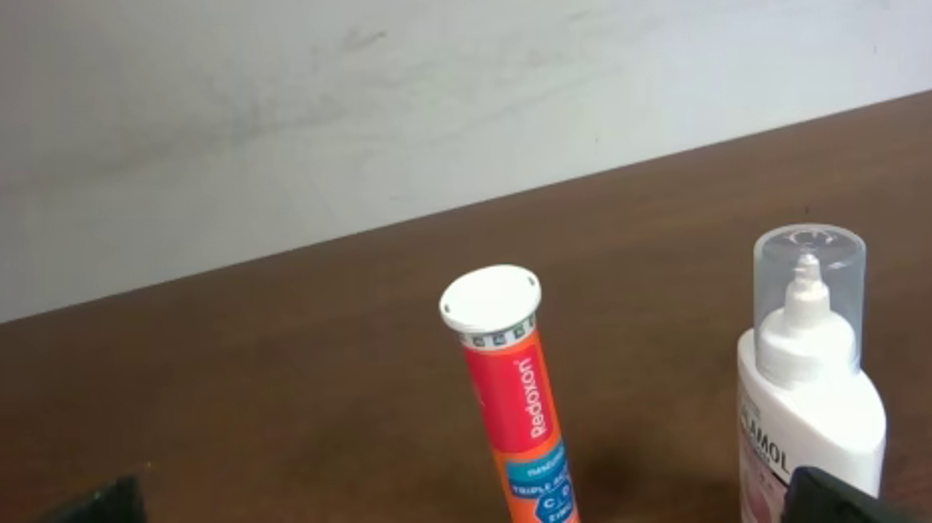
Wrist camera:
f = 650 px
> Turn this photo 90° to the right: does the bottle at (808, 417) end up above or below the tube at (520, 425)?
below
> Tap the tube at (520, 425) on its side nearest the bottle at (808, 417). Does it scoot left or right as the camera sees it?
left
